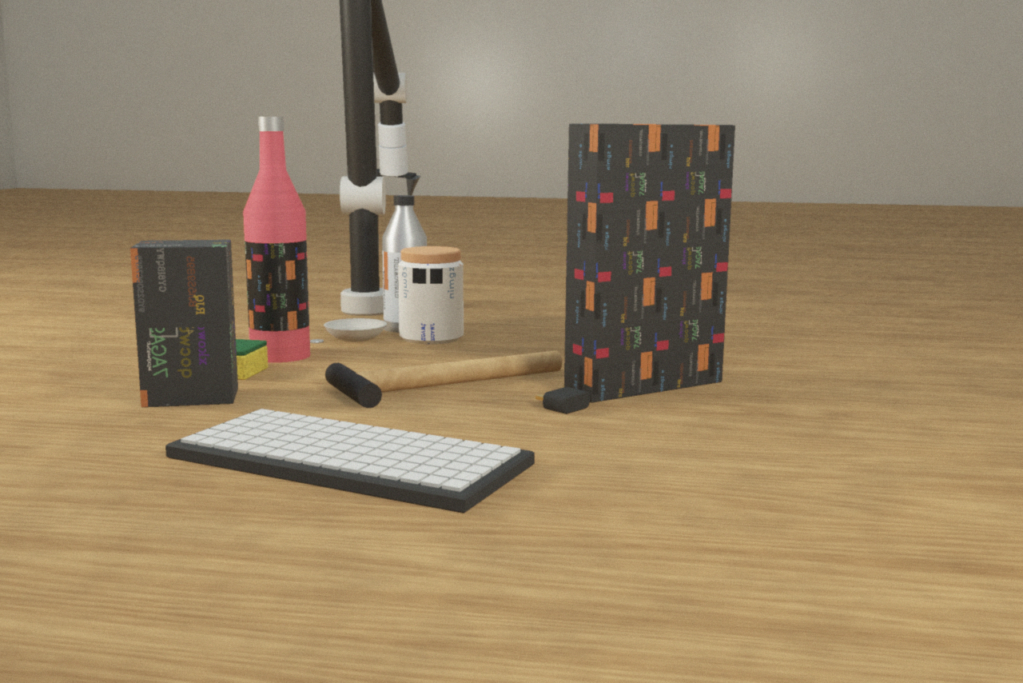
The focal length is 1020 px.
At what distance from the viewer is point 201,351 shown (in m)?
1.070

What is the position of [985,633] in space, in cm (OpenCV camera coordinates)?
(28.0, 17.2, 60.4)

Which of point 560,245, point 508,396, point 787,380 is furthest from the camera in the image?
point 560,245

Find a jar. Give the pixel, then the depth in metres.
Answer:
[431, 295], 1.374 metres

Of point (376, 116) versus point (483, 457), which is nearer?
point (483, 457)

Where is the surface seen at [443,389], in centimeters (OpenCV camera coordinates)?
(-7.7, 5.5, 115.3)

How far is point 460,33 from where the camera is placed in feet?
13.924

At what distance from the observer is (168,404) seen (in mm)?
1075

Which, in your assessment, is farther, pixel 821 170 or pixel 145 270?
pixel 821 170

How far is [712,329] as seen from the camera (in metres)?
1.174

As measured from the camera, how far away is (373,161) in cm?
156.5

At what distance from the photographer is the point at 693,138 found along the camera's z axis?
1109 millimetres

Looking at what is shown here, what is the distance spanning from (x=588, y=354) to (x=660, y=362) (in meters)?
0.096

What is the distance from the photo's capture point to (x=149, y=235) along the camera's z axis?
2736 millimetres

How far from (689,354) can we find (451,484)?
1.482 ft

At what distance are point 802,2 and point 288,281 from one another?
3.329 m

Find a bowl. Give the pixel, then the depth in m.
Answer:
[355, 335], 1.386 m

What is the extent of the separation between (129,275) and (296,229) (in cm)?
89.2

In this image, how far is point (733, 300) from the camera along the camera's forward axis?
1.772m
